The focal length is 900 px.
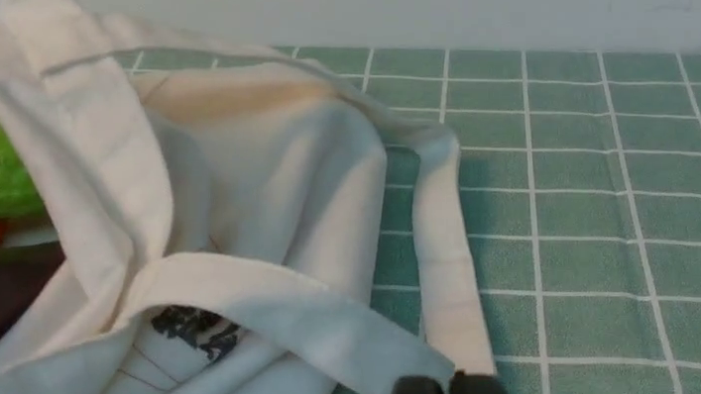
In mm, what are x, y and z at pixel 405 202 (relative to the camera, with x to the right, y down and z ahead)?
(25, 3, 412)

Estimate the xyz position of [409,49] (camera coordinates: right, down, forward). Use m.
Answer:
(0.036, -0.089, 0.541)

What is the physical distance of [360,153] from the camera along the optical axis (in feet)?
1.29

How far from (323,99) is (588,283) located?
0.14 m

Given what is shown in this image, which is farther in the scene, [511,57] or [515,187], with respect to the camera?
[511,57]

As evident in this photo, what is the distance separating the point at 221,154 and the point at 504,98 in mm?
184

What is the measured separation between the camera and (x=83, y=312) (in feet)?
0.94

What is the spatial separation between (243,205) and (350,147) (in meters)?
0.06

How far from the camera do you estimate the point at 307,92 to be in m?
0.40

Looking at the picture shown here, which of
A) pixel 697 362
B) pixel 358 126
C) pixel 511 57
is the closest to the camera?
pixel 697 362

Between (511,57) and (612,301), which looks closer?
(612,301)

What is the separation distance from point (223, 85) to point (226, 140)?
45 millimetres

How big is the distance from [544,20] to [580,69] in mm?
37

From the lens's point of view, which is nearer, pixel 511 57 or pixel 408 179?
pixel 408 179

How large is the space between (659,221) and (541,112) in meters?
0.10

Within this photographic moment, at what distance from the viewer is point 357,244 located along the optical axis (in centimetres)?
34.8

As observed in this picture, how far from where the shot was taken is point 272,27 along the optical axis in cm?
54.3

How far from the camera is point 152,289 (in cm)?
27.5

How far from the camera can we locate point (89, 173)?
0.32 metres

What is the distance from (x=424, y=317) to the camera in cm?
34.3

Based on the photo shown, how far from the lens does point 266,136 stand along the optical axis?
1.249ft

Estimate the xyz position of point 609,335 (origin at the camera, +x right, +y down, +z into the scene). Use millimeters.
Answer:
(98, 53, 337)

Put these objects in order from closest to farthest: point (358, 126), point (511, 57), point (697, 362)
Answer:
point (697, 362) → point (358, 126) → point (511, 57)
